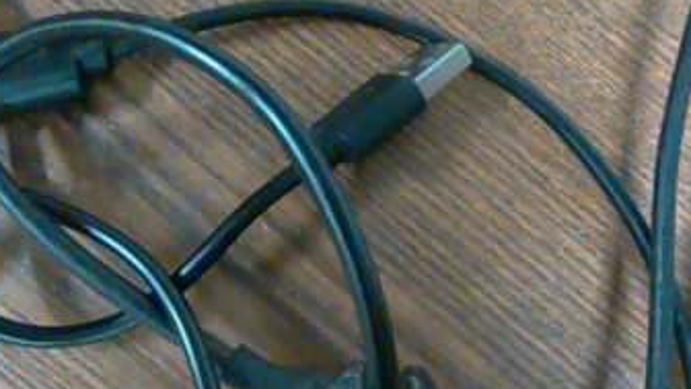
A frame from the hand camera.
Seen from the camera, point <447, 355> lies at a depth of 11.9 centimeters.
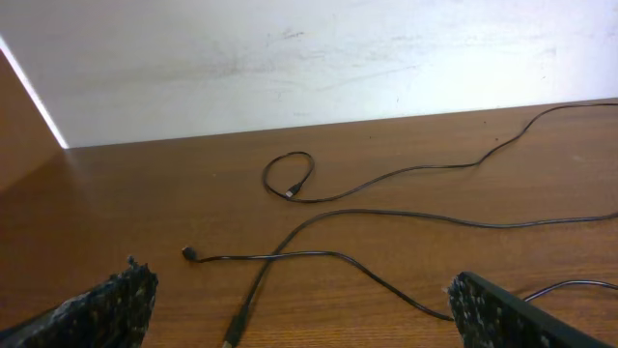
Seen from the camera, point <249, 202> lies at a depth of 42.5 centimeters.
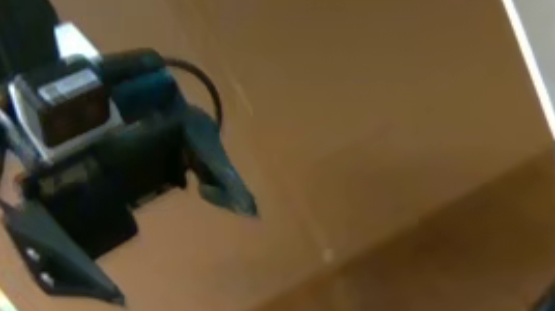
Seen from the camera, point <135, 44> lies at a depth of 95.2 centimeters.
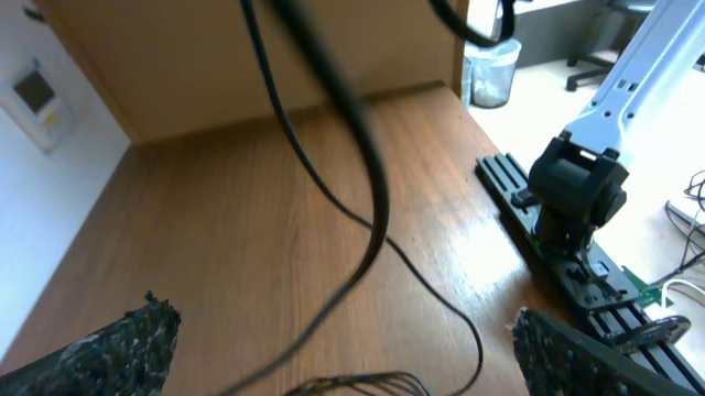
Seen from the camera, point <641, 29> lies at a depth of 34.2 centimeters.
